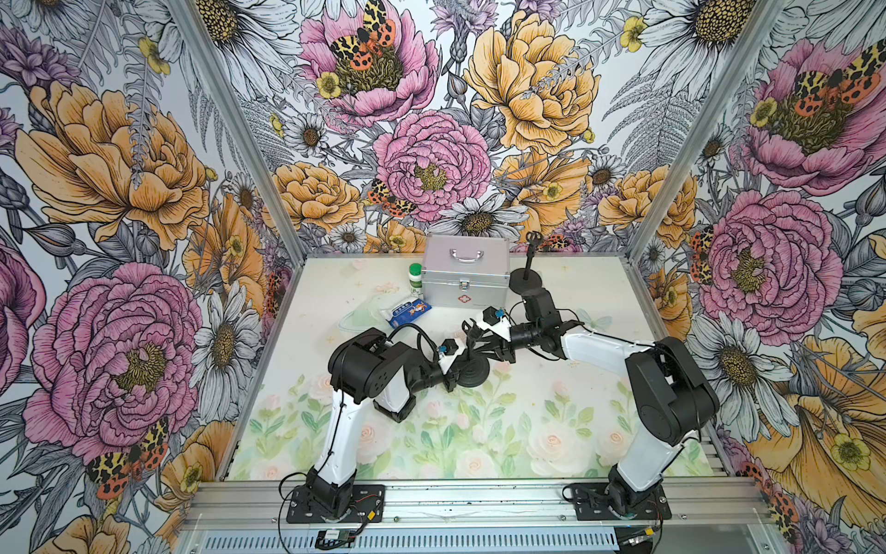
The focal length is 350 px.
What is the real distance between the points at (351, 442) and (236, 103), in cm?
85.1
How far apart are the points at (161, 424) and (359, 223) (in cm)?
73.6
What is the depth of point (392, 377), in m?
0.628
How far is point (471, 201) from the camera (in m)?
1.106
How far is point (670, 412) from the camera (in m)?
0.482
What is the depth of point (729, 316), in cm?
85.1
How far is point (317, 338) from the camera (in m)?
1.037
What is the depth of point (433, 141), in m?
0.960
